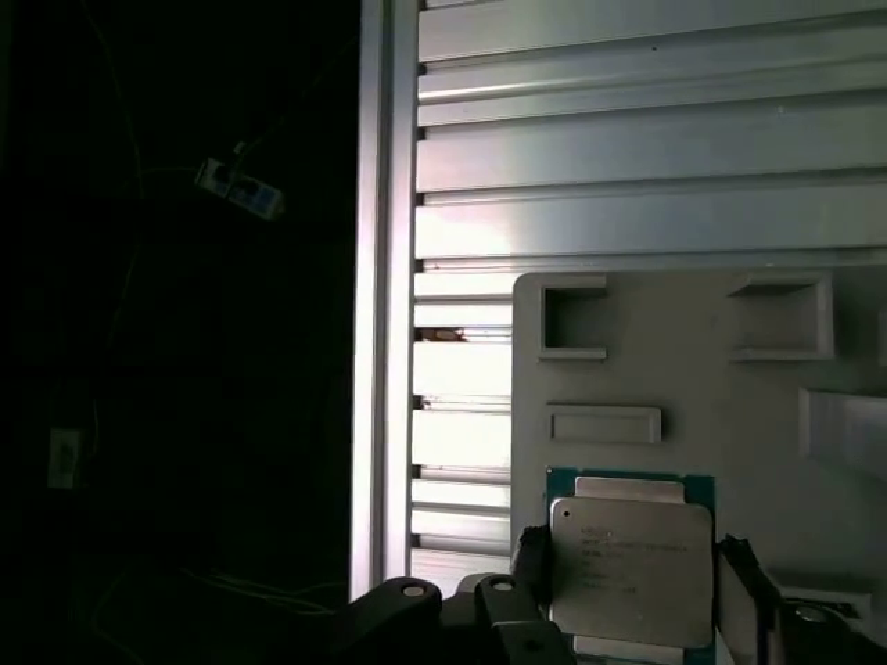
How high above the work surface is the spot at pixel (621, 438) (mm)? 15 millimetres
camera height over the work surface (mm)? 298 millimetres
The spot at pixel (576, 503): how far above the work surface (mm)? 140 millimetres
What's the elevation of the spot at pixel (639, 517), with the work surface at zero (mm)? 143 millimetres
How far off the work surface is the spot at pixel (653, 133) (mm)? 0 millimetres
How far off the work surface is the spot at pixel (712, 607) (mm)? 151 millimetres
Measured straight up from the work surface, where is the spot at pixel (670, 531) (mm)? 145 millimetres
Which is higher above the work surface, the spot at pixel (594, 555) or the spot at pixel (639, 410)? the spot at pixel (594, 555)
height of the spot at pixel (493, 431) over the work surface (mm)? 0 millimetres
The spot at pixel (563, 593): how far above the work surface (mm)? 146 millimetres
